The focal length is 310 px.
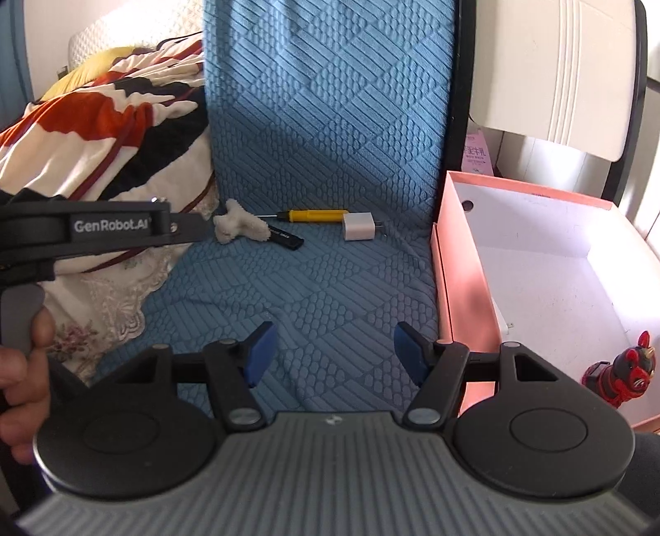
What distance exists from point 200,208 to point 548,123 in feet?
1.760

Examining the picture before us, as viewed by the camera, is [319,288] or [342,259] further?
[342,259]

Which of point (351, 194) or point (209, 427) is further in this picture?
point (351, 194)

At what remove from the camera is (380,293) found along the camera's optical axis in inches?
14.45

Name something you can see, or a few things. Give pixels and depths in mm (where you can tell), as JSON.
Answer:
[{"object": "pink box", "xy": [458, 264], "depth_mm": 296}, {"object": "red toy", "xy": [623, 373]}]

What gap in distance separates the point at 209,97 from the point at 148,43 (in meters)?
1.339

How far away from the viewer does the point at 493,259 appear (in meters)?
0.406

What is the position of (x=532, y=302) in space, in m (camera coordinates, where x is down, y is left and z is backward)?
(0.061, -0.262, -0.343)

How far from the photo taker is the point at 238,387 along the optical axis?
0.220ft

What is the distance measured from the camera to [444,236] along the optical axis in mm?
367

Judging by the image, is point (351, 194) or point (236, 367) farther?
point (351, 194)

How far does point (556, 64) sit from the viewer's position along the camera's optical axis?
26.8 centimetres

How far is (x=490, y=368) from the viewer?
8.2 centimetres

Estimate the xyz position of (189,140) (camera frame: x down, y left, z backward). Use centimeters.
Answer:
(-17.8, 22.5, -41.0)

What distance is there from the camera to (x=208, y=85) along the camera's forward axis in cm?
37.9

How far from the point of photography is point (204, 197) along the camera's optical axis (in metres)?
0.455

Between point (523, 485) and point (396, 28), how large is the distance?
1.379 feet

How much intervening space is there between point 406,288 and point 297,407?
196mm
